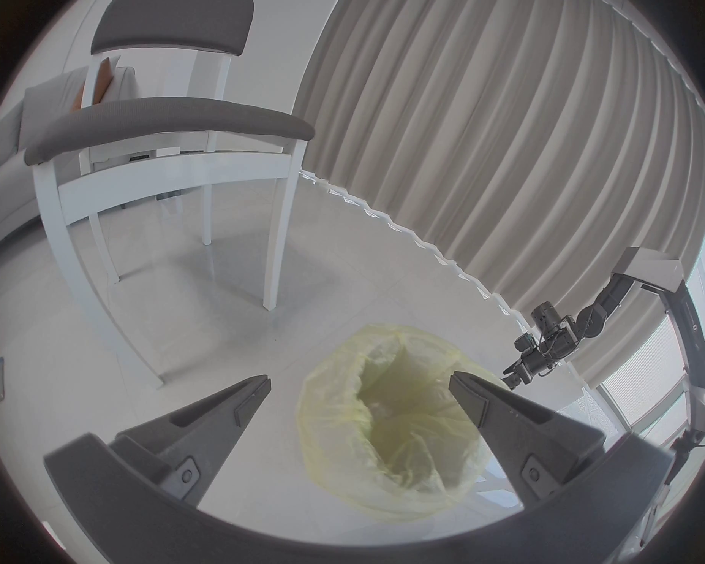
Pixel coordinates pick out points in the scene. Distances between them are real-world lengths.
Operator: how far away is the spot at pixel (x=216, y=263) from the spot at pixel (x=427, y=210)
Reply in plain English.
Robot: 48.7 inches
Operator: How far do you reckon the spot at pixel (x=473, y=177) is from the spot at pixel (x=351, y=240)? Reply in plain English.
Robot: 33.3 inches or so.
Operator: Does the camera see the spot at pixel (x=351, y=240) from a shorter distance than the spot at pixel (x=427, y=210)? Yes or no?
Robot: yes
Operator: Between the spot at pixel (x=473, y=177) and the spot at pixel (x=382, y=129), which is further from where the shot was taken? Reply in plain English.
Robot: The spot at pixel (x=382, y=129) lies farther out.
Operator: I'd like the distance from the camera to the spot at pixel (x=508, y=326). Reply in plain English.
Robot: About 38.3 inches.
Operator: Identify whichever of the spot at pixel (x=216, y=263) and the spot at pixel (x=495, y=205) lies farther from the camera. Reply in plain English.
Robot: That's the spot at pixel (x=495, y=205).
